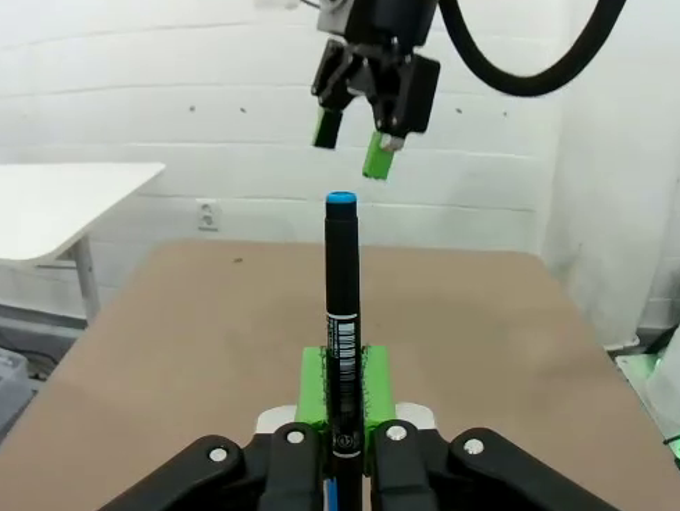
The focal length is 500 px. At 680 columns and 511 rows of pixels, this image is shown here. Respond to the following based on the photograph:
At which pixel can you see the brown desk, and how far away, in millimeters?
[233,361], 485 millimeters

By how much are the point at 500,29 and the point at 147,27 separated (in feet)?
3.729

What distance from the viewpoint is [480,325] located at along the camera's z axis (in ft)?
1.818

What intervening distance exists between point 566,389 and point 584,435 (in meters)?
0.066

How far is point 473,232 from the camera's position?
1.681 m

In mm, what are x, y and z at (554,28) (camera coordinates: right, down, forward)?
(680, -709, 1376)

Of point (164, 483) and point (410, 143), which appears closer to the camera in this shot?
point (164, 483)

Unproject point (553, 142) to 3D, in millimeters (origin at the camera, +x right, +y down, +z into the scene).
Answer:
(706, -370, 1535)

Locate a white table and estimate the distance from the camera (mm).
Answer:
(11, 206), 872 mm

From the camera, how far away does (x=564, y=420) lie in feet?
1.340

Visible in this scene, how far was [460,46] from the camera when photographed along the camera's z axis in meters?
0.408

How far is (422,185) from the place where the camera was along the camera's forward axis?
163.0 centimetres

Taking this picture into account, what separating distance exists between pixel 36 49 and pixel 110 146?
0.481 meters

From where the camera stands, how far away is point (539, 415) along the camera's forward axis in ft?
1.363

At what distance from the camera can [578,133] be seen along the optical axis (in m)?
1.471

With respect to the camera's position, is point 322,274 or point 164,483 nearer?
point 164,483

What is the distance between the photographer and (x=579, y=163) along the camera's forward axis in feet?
4.949

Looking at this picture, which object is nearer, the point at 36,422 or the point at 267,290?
the point at 36,422

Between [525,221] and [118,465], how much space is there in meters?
1.557
